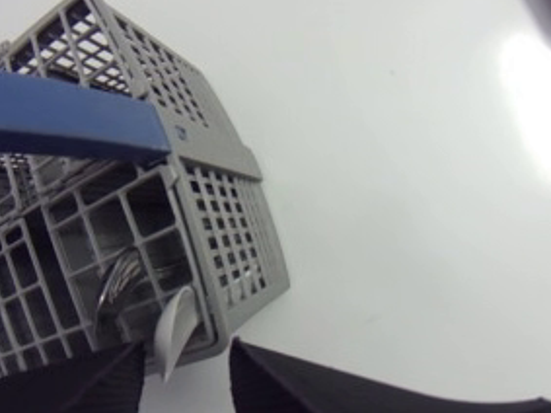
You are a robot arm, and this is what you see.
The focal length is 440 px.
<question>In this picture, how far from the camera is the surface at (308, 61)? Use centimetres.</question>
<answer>Roughly 24.9 cm.</answer>
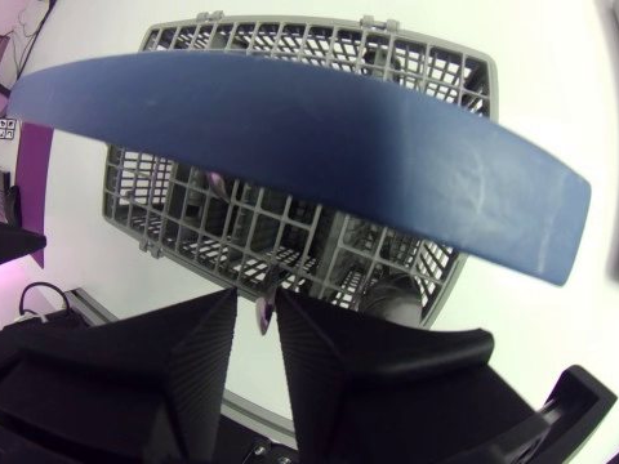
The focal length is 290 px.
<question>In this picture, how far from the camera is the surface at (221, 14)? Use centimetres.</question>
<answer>Roughly 12.9 cm.</answer>
